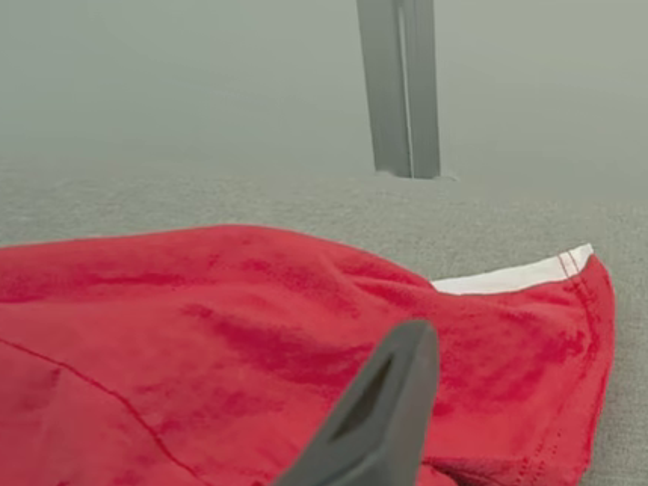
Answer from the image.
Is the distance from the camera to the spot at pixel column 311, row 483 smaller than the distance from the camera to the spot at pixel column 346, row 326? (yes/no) Yes
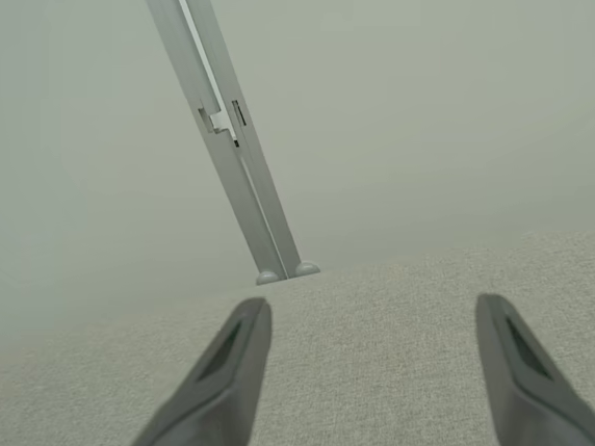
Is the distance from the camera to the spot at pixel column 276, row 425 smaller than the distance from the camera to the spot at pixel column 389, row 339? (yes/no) Yes
